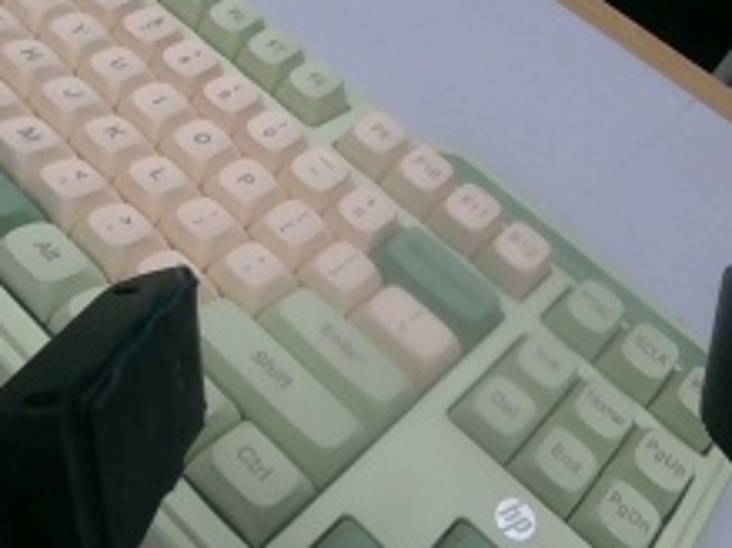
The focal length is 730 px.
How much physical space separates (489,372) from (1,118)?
0.146 meters

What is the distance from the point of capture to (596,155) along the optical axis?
1.096 feet

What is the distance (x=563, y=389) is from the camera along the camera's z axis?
0.186 m

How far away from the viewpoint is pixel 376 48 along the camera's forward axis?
0.336 m

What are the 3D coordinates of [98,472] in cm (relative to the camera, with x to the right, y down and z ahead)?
(-2.5, 1.9, 6.9)

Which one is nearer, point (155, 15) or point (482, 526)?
point (482, 526)

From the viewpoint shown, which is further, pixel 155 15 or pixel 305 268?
pixel 155 15

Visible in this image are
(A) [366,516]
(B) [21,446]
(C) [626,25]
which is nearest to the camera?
(B) [21,446]

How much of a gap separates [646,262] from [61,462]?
26.9 cm

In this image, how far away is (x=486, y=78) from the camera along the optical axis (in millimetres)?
349

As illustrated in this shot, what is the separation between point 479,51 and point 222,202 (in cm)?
20.8

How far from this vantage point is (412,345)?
0.183 metres

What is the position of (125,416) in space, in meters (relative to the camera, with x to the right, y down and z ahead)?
(-0.024, 0.015, 0.075)

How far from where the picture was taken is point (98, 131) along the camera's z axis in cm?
20.1

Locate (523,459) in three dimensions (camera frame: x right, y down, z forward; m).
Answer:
(0.038, 0.045, 0.175)

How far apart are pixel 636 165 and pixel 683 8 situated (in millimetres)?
1476

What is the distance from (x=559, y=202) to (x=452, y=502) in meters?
0.170

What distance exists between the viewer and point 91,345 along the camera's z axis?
7.7cm

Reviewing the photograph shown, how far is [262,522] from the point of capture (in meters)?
0.148

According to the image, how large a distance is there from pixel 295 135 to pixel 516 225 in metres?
0.070

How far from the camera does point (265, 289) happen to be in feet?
0.598

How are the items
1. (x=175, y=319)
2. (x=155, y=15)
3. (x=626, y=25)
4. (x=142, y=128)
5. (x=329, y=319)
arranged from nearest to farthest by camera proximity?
(x=175, y=319) → (x=329, y=319) → (x=142, y=128) → (x=155, y=15) → (x=626, y=25)

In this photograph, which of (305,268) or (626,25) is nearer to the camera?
(305,268)
